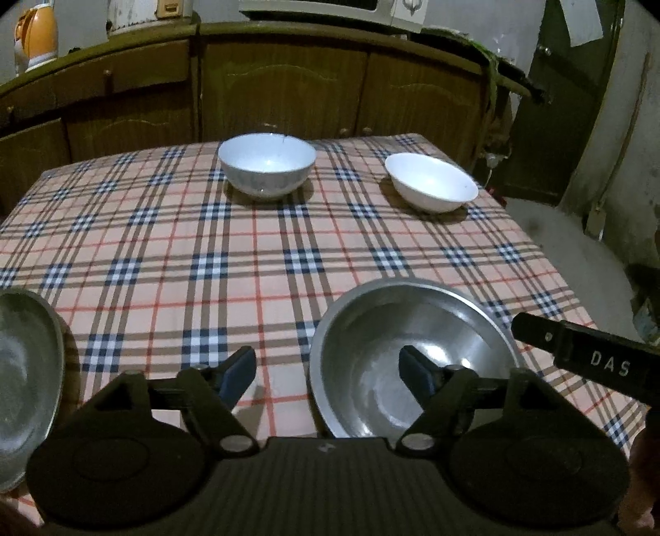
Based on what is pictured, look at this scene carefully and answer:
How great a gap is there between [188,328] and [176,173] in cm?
30.3

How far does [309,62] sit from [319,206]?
1.358 feet

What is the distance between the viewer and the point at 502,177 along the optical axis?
5.016 ft

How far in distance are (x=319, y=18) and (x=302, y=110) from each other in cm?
26.5

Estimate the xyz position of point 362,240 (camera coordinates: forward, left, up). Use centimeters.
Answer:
(37.0, -4.0, 4.9)

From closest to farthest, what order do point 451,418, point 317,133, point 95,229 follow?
point 451,418 → point 95,229 → point 317,133

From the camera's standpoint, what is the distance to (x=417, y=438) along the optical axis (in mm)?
61

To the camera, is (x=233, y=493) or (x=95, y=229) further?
(x=95, y=229)

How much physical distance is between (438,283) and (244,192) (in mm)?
256

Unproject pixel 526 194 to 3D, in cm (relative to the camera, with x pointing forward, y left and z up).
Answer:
(165.0, -128.6, 56.5)

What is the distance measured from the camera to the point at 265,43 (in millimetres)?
509

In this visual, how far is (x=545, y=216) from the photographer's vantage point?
62.60 inches

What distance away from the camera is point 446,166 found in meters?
0.48

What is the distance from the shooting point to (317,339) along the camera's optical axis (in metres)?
0.21

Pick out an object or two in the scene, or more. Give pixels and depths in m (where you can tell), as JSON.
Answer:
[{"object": "plaid tablecloth", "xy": [255, 247], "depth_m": 0.333}, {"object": "shallower white bowl", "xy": [431, 187]}, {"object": "large steel basin", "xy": [371, 350], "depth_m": 0.249}, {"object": "deep white bowl", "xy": [267, 170]}]

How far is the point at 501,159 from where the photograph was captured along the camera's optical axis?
36.39 inches

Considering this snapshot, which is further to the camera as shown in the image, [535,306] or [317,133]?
[317,133]

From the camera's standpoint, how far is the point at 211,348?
0.785ft
